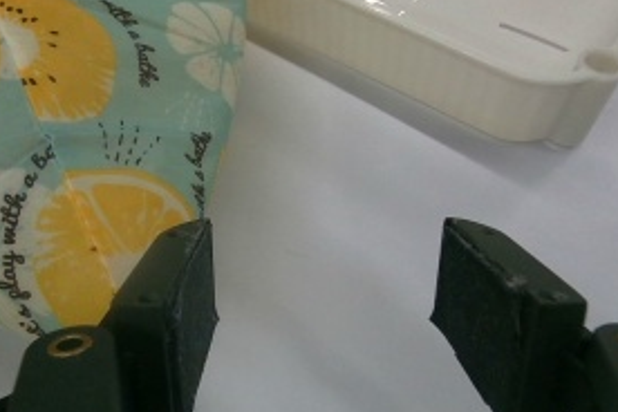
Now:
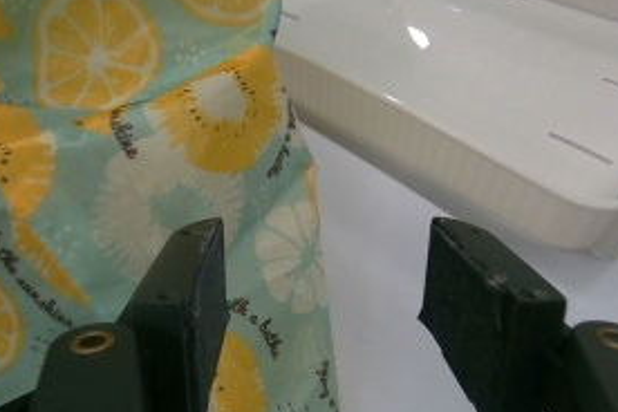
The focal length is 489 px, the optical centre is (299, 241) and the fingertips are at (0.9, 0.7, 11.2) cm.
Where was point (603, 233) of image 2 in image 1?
[557, 118]
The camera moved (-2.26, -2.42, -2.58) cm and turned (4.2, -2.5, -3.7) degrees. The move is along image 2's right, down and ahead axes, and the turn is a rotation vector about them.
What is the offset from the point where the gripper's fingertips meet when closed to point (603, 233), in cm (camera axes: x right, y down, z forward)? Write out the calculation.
In image 1: (557, 118)
Lens distortion: small
Without the rotation = (557, 118) rotated by (-4.2, 2.5, 3.7) degrees = (587, 171)
Shift in y = 171 − 233 = -62 px
Pixels from centre = 171 − 241 = -70 px
Depth = (focal length × move down − pixels from centre × move ahead) ÷ shift = (489 × (-2.42) − (-70) × (-2.58)) ÷ (-62) = (-1183.38 − 180.6) ÷ (-62) = -1363.98 ÷ (-62) = 22.0 cm
Right of the camera ≈ 13.9 cm
Down from the camera ≈ -0.3 cm
From the fingertips = (right, down, depth) − fingertips = (13.9, -0.3, 22.0) − (0.9, 0.7, 11.2) = (13.0, -1.0, 10.8) cm
Between the fingers? no
